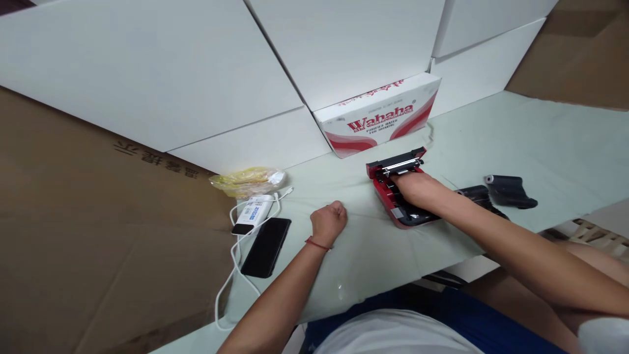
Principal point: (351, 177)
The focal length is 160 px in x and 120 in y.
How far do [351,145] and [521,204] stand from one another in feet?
1.44

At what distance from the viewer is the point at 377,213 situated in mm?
397

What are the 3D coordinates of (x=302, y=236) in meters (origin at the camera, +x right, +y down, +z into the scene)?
(-0.129, 0.207, 0.410)

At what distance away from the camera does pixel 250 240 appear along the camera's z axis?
16.43 inches

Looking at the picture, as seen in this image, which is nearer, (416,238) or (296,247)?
(416,238)

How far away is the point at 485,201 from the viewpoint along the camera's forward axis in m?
0.36

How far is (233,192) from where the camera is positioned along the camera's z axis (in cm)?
43.6

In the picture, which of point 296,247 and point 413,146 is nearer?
point 296,247

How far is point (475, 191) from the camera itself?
36.1 cm

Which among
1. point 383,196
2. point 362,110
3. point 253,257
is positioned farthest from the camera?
point 253,257

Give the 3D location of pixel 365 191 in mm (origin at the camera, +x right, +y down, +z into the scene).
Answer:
(41, 53, 442)

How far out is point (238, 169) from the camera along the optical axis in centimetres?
46.7

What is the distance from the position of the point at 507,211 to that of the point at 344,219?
1.203 feet

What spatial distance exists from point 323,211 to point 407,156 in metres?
0.24

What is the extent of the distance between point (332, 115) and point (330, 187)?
0.844 feet

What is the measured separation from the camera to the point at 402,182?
0.956 ft

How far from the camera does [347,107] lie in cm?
37.9

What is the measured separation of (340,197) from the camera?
1.452 ft

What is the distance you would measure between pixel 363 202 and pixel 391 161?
0.598ft

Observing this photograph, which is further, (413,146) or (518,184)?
(413,146)

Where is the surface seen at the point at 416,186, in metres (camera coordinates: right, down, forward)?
(0.113, 0.021, 0.268)

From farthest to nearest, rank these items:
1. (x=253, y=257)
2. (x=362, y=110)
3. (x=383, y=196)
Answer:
1. (x=253, y=257)
2. (x=362, y=110)
3. (x=383, y=196)

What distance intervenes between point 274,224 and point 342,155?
13.26 inches
